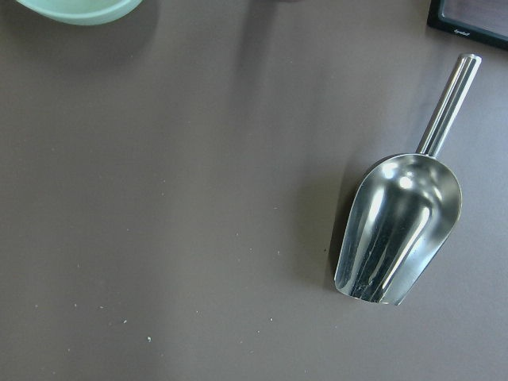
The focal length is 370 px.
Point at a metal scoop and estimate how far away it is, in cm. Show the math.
Position in the image: (408, 198)
Edges: (386, 158), (460, 209)
Apparent size = √((460 - 386)² + (209 - 158)²) = 90 px
True size ≈ 8.2 cm
Distance from the camera = focal length · true size / apparent size = 370 · 8.2 / 90 = 33.7 cm
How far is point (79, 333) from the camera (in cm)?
32.7
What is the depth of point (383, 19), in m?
0.361
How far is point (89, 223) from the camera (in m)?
0.327
